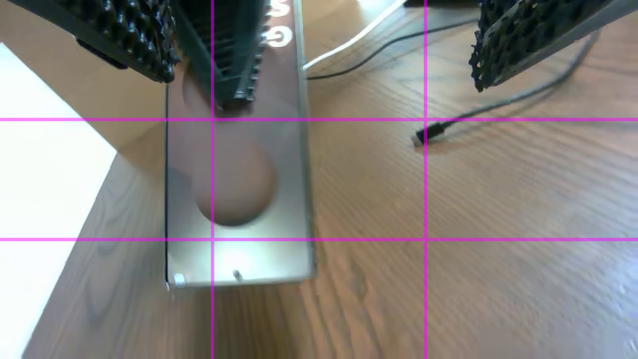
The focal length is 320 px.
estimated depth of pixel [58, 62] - 30.1 inches
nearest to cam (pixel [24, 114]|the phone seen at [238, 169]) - The phone seen at [238, 169]
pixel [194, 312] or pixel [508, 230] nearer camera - Pixel [508, 230]
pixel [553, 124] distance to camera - 9.6 inches
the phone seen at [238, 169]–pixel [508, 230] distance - 6.5 inches
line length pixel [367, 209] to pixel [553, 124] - 6.1 inches
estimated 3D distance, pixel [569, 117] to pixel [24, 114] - 34.0 inches
